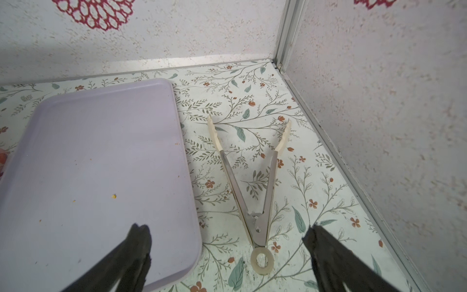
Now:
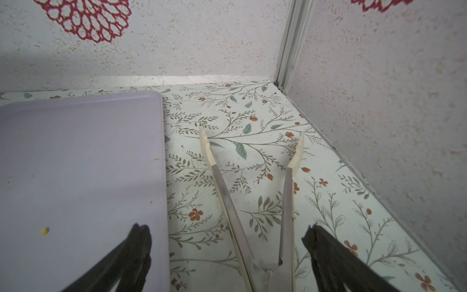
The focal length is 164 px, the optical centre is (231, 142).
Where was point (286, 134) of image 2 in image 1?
[278, 118]
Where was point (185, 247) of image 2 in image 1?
[205, 204]
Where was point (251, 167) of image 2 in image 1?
[249, 148]
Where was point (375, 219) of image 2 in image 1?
[334, 184]
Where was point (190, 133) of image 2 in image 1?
[200, 119]
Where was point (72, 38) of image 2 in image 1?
[82, 27]
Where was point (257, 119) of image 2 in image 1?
[254, 104]
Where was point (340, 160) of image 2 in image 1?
[318, 141]
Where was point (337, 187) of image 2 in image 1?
[312, 162]
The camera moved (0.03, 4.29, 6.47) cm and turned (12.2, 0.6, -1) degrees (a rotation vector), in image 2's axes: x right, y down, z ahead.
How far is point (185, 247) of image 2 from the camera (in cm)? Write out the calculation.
Same point in image 1: (205, 204)
Lens distortion: small, but non-square pixels can throw off triangulation
Depth ≈ 16.1 cm
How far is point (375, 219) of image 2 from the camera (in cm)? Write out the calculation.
Same point in image 1: (334, 184)
Lens distortion: small
Corrected for the turn = (334, 184) rotated by (-12.2, -0.6, 1) degrees = (339, 226)
Parallax in x = 339 − 375 = -36 px
Pixels from centre = 339 − 231 = 108 px
Depth = (focal length × move right − pixels from centre × move ahead) / parallax = (164 × 0.03 − 108 × 6.47) / (-36) = (4.92 − 698.76) / (-36) = -693.84 / (-36) = 19.3 cm
